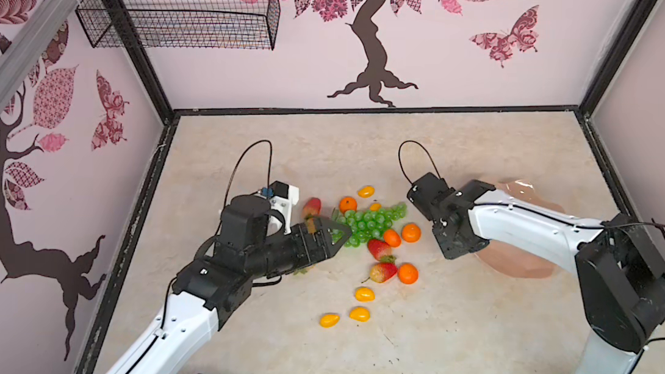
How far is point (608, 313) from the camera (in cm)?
48.9
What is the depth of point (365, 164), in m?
1.120
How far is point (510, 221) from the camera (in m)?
0.592
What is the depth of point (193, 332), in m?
0.513
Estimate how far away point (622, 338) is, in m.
0.491
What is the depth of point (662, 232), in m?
0.994
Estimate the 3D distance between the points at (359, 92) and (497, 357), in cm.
72.8
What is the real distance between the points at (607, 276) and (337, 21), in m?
0.809
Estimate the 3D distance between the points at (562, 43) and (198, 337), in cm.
107.5
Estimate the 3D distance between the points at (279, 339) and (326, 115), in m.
0.600
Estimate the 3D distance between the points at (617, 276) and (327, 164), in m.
0.746
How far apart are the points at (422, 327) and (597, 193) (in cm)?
55.1
